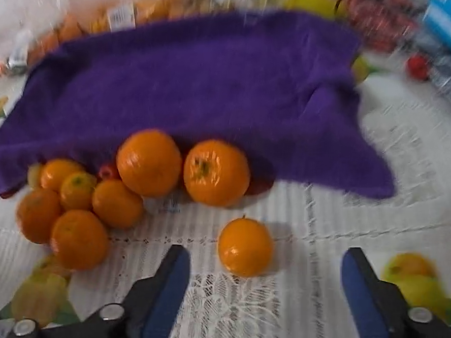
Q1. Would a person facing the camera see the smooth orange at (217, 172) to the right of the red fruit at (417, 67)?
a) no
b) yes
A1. b) yes

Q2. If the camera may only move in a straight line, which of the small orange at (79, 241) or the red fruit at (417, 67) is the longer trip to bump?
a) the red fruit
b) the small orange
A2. a) the red fruit

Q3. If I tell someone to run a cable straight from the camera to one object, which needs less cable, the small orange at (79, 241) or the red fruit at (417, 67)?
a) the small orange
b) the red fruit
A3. a) the small orange

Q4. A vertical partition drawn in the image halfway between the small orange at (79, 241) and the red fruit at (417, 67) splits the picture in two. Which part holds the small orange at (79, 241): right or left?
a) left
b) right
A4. a) left

